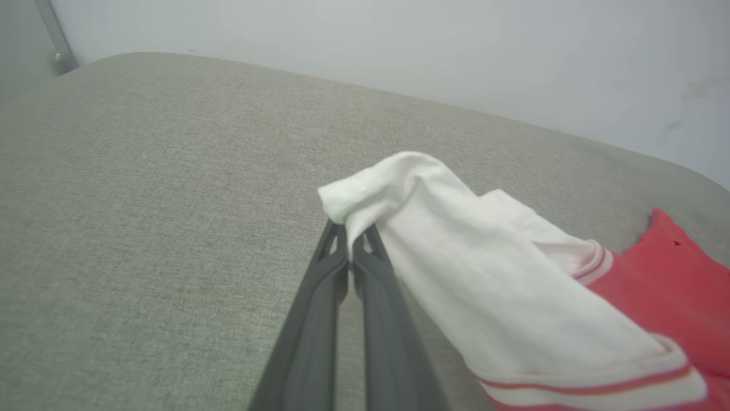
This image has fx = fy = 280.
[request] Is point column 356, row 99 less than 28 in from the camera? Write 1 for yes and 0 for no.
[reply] 1
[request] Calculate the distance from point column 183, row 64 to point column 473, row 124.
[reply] roughly 16.0 in
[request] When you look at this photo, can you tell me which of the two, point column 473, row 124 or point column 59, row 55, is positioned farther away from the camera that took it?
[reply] point column 59, row 55
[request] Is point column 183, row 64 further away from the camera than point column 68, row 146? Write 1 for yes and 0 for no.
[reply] 1
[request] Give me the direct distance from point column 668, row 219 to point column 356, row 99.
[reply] roughly 15.3 in
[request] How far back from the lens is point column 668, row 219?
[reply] roughly 11.3 in
